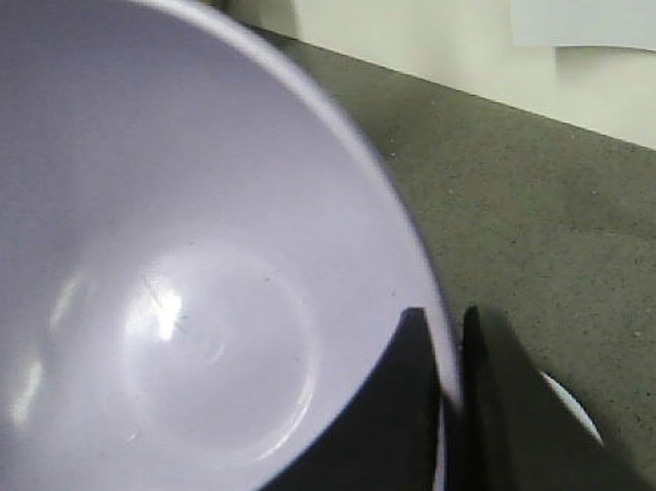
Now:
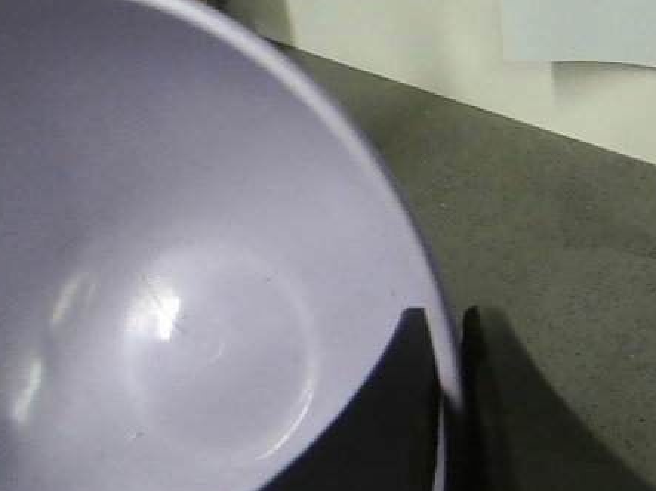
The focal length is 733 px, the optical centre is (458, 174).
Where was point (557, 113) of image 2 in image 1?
[561, 101]
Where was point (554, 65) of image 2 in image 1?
[558, 51]
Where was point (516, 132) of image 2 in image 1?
[520, 121]
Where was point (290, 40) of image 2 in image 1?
[295, 33]
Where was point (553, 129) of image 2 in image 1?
[557, 117]
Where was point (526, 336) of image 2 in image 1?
[534, 316]
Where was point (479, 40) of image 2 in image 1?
[484, 30]
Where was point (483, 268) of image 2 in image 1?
[491, 251]
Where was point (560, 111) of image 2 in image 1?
[564, 99]
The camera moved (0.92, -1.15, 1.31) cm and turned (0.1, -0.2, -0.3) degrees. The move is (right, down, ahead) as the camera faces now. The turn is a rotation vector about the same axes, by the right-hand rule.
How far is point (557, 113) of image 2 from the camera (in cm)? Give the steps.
Same point in image 1: (561, 101)
Lens distortion: small
Corrected for the turn = (561, 101) rotated by (-0.1, 0.2, 0.3) degrees = (564, 103)
Parallax in y = 103 − 113 = -10 px
Pixels from centre = 103 − 174 = -71 px
Depth = (focal length × move down − pixels from centre × move ahead) / parallax = (733 × (-1.15) − (-71) × 1.31) / (-10) = (-842.95 − (-93.01)) / (-10) = -749.94 / (-10) = 75.0 cm
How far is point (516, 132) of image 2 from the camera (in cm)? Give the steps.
Same point in image 1: (520, 121)
Lens distortion: small
Corrected for the turn = (520, 121) rotated by (-0.1, 0.2, 0.3) degrees = (523, 123)
Parallax in y = 123 − 132 = -9 px, too small to triangulate
Depth by eye ≈ 77.6 cm
